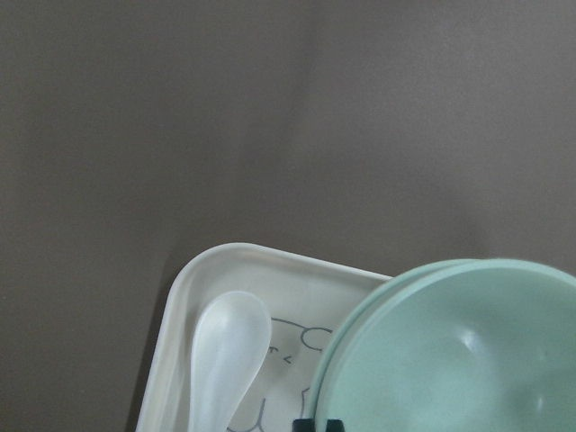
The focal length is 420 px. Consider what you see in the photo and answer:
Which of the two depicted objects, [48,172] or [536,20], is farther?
[536,20]

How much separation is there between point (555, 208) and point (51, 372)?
0.282 meters

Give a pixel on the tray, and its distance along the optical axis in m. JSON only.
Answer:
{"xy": [180, 314], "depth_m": 0.209}

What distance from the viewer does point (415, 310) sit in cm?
18.9

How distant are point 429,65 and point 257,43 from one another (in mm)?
92

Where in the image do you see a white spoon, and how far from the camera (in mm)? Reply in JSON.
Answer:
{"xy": [229, 361], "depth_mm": 203}

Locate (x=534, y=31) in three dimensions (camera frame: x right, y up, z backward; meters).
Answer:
(0.136, 0.103, -0.230)

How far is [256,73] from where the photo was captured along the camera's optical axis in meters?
0.214

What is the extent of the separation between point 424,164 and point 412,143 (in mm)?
13

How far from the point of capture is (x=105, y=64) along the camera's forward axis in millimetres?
206

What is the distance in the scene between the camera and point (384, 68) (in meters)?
0.221

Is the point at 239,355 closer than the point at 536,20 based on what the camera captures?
Yes

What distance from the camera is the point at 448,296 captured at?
18.7cm

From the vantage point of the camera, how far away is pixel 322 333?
0.723ft

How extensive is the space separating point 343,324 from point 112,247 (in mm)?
120

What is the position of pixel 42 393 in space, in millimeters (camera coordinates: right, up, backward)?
(-122, -87, -207)

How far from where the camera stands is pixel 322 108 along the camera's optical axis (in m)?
0.218

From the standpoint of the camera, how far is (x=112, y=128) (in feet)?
0.680
